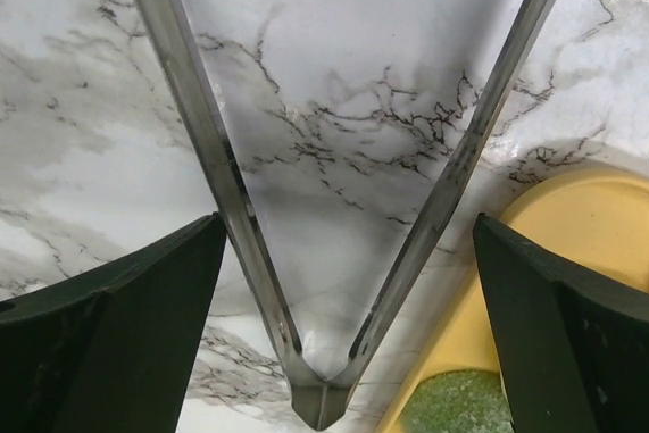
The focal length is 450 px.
Question: How far in front of the end effector tip, along its axis, is the yellow tray @ x=617, y=223? (in mm) Leave out the unit.
Answer: 8

Question: The green cupcake @ x=452, y=405 is on the left or the right of the end effector?
Answer: right

Question: Side offset from my fingertips to the yellow tray @ x=617, y=223? (in mm) Leave out the unit. Positive means right.
Answer: +98

